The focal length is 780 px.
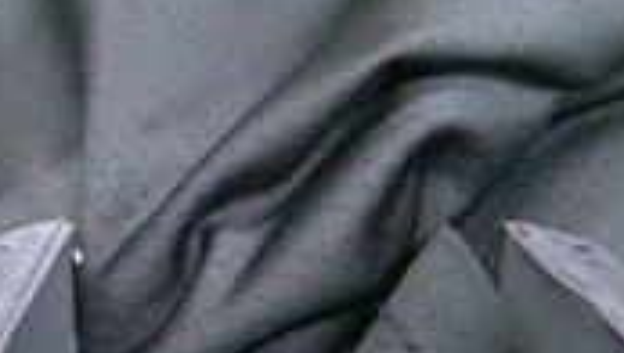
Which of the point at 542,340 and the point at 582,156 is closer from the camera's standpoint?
the point at 542,340

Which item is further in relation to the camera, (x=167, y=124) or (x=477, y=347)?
(x=167, y=124)

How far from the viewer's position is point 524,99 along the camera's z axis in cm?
13.6

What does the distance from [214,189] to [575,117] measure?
7.2 centimetres

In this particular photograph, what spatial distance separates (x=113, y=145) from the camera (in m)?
0.138

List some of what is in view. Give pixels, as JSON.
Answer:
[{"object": "T-shirt", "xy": [322, 48]}]

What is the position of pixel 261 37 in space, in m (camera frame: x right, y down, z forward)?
(-0.011, -0.028, 0.165)

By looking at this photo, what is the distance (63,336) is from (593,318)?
0.197ft

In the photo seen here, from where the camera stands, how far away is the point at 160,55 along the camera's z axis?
160 mm

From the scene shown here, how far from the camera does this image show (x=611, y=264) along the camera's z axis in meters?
0.095

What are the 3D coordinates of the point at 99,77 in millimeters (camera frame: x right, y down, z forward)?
(-43, -20, 154)

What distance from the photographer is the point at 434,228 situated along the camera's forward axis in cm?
13.0

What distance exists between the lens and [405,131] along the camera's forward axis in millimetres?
127

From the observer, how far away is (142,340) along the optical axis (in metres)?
0.118

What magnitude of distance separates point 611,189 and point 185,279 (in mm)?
75

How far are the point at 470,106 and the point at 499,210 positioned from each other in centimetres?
2.2

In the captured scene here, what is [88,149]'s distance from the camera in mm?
141
